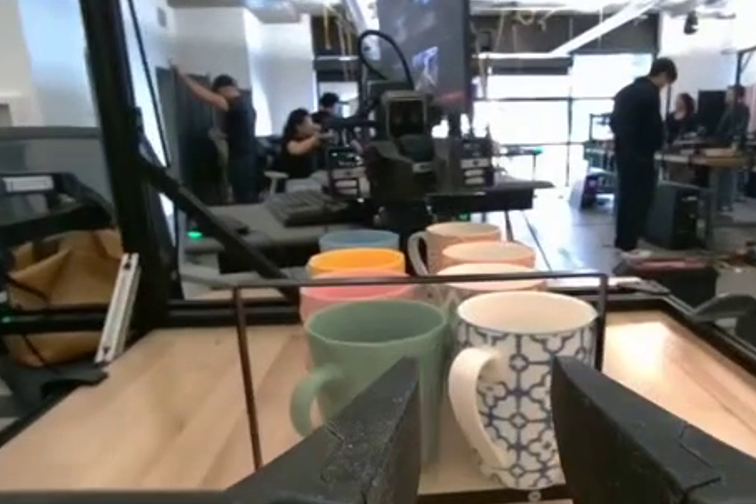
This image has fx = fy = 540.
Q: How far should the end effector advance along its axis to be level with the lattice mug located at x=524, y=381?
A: 171 millimeters
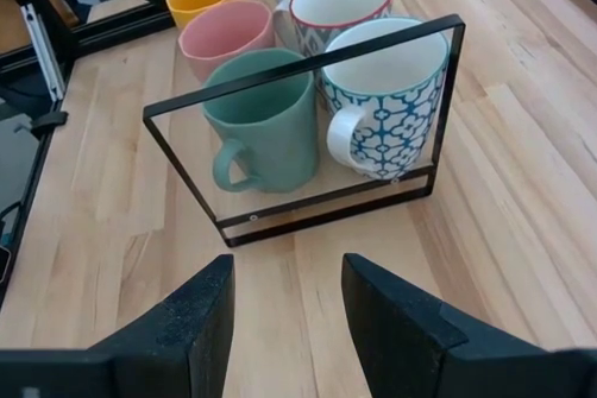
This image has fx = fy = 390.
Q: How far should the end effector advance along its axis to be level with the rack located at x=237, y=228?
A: 256 millimeters
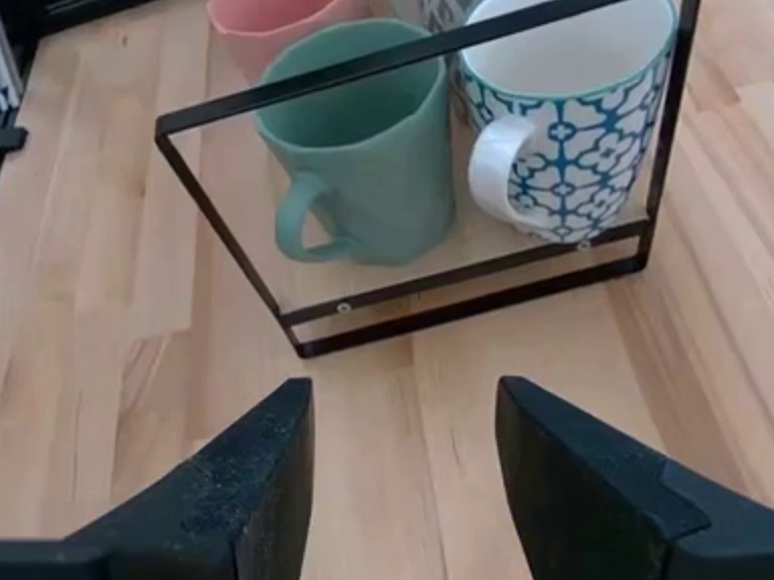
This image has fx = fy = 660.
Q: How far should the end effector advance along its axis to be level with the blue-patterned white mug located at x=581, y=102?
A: 157 millimeters
